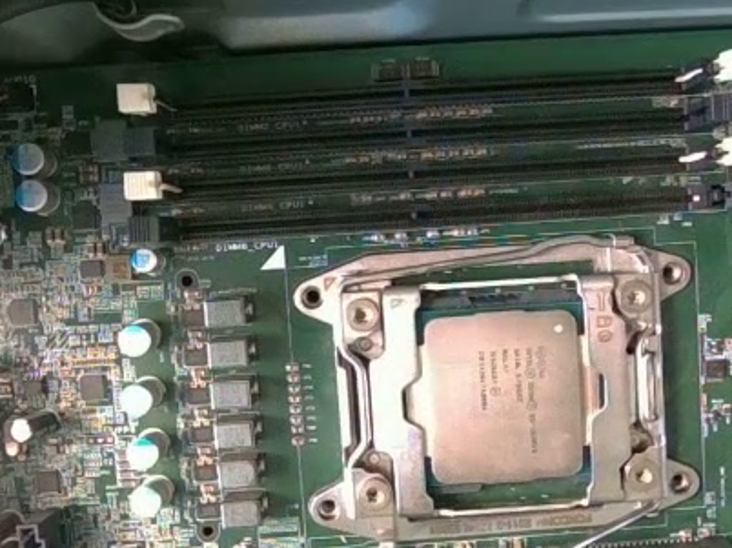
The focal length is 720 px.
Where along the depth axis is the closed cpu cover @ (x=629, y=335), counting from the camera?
The depth is 182 mm.

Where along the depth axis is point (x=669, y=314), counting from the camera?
The depth is 184 mm.

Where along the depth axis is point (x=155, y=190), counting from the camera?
The depth is 169 mm.

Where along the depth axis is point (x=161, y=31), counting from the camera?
The depth is 169 mm.

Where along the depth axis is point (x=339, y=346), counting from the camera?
The depth is 183 mm.

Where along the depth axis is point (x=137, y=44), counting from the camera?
The depth is 181 mm.

